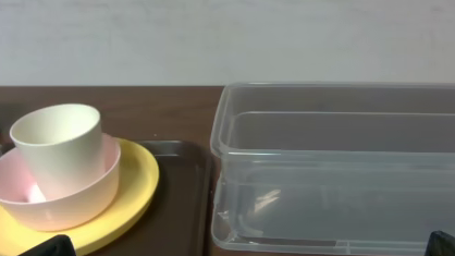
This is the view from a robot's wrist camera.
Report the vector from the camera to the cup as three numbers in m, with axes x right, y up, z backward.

[-0.171, 0.010, -0.332]

